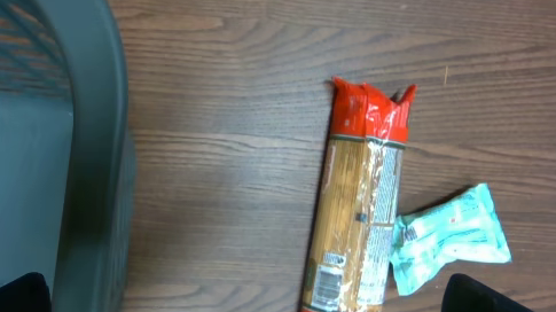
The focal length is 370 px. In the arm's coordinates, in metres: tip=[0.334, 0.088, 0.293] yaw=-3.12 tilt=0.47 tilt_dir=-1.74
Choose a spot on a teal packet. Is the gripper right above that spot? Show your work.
Teal packet: at (453, 232)
Spot straight below the gripper: (211, 195)
Offset right in the picture ~ 0.251 m
Offset up in the picture ~ -0.036 m
Picture right, in the arm's axes = (cos(yaw), sin(yaw)) = (cos(-3.12), sin(-3.12)) = (-1.000, -0.022)
Picture up, in the arm's axes = (-sin(yaw), cos(yaw)) = (0.022, -1.000)
Move = offset right * picture right + offset up * picture up = 0.251 * (-1.000, -0.022) + (-0.036) * (0.022, -1.000) = (-0.252, 0.030) m
New position = tip + move = (0.334, 0.088) + (-0.252, 0.030) = (0.082, 0.118) m
Length of the move = sqrt((-0.252)**2 + 0.030**2) = 0.254 m
Lined up (within 0.02 m)? 0.254 >= 0.02, so no
